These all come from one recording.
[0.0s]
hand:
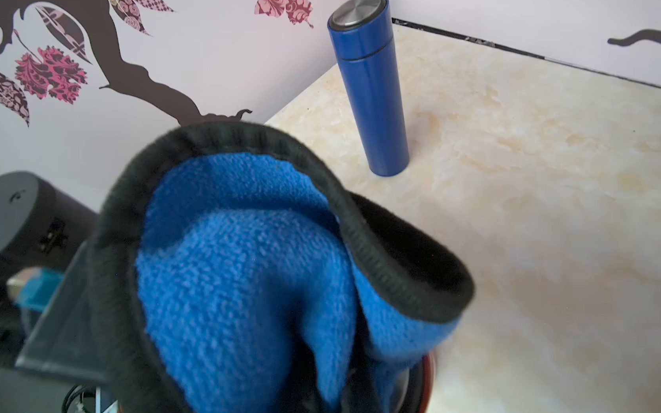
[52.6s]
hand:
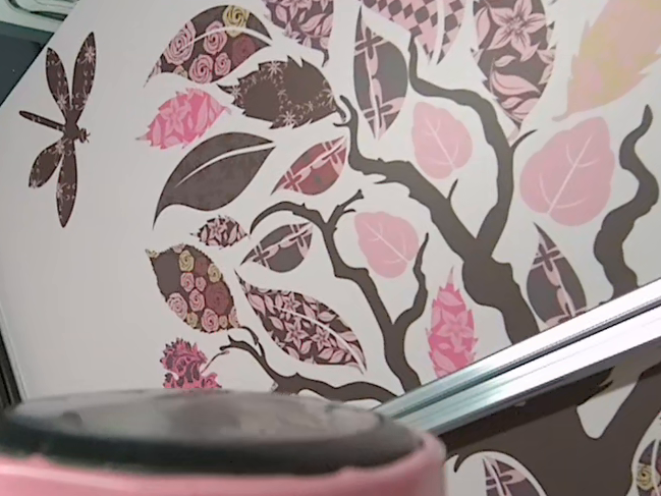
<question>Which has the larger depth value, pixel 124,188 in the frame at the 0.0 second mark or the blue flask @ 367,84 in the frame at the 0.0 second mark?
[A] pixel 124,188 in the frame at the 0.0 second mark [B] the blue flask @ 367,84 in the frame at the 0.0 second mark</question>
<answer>B</answer>
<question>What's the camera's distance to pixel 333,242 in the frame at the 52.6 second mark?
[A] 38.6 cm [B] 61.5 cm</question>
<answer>B</answer>
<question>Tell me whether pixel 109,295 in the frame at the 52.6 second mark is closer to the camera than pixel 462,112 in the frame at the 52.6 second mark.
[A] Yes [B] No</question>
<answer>B</answer>
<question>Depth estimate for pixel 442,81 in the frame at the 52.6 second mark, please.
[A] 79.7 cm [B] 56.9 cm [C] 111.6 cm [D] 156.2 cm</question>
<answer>B</answer>
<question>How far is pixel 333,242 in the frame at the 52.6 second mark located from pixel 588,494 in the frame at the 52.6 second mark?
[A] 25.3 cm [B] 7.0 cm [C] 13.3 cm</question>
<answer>A</answer>
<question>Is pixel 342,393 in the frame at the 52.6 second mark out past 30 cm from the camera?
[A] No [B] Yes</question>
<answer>B</answer>
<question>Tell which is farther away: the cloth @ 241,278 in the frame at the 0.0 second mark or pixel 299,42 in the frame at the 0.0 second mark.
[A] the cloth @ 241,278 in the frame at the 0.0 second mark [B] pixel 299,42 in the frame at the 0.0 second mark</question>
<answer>B</answer>
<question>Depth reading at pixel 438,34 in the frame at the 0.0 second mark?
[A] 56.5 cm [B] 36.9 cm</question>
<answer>A</answer>
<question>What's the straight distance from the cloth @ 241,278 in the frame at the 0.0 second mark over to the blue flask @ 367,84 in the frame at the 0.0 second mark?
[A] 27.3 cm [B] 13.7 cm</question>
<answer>A</answer>
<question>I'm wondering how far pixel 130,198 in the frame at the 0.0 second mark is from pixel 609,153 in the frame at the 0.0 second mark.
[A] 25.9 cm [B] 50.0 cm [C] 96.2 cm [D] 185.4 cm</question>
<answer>B</answer>
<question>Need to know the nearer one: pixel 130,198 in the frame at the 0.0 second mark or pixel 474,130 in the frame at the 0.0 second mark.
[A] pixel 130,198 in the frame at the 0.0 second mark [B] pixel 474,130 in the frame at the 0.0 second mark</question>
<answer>A</answer>
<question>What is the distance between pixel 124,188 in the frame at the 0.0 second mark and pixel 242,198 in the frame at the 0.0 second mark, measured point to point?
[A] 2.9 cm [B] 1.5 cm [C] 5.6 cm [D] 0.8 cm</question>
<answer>A</answer>
